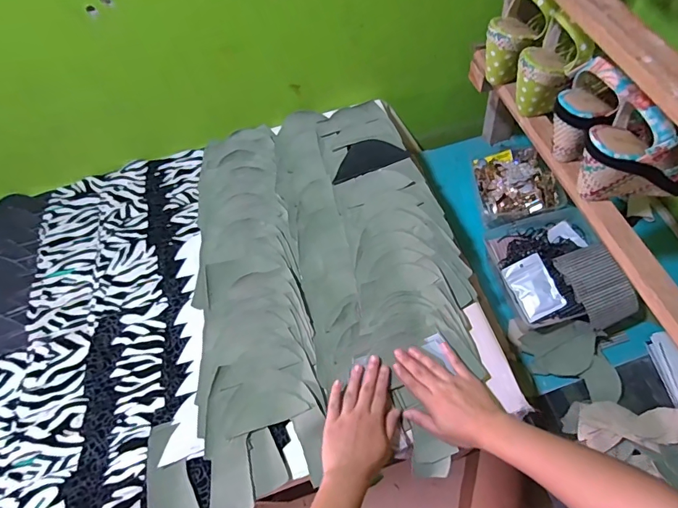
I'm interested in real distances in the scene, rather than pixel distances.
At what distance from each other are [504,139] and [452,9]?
0.31 metres

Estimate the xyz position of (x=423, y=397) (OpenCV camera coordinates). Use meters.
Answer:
(0.109, 0.182, 0.525)

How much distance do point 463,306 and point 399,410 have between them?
16.8cm

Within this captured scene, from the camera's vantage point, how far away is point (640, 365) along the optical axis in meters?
0.63

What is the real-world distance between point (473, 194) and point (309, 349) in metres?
0.48

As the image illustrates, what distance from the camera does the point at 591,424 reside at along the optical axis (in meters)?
0.58

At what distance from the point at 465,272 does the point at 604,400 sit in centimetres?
29.9

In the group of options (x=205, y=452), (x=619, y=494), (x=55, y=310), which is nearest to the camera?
(x=619, y=494)

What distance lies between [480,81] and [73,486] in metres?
0.83

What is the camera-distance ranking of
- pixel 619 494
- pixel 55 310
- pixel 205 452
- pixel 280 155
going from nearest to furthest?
pixel 619 494 < pixel 205 452 < pixel 55 310 < pixel 280 155

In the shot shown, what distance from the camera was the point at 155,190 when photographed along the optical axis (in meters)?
0.82

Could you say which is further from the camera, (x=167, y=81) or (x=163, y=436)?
(x=167, y=81)

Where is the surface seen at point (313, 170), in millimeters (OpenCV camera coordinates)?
(-39, -147, 778)

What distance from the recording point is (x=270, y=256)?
27.31 inches

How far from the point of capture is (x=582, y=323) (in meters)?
0.64

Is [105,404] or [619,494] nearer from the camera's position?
[619,494]

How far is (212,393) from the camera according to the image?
0.59 metres

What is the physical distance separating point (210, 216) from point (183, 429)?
34.0 cm

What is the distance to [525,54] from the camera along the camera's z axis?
55.3cm

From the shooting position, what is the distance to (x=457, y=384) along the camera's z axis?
20.21 inches

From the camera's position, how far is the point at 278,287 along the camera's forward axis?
661mm

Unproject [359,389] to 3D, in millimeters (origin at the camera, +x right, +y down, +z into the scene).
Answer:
(29, 172, 536)

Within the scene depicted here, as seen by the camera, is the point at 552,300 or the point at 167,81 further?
the point at 167,81
